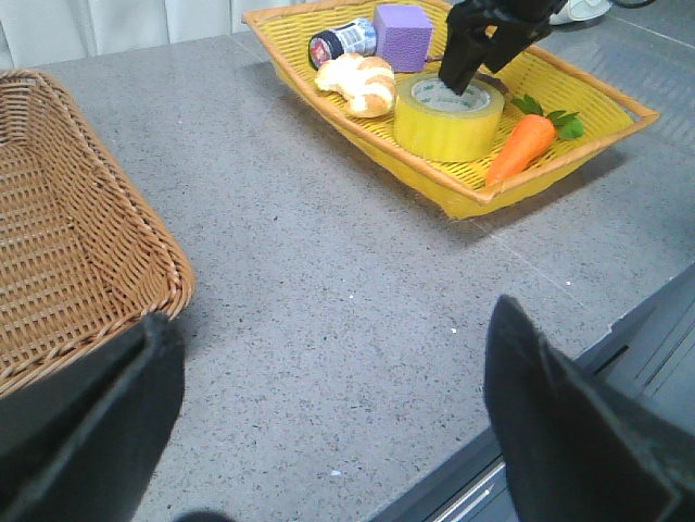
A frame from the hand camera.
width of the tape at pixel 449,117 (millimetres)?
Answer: It measures about 103 millimeters.
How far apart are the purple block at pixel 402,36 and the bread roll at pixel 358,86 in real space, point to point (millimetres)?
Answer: Roughly 121 millimeters.
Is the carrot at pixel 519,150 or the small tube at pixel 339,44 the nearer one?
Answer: The carrot is in front.
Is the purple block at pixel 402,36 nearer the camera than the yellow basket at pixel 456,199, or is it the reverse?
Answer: The yellow basket is in front.
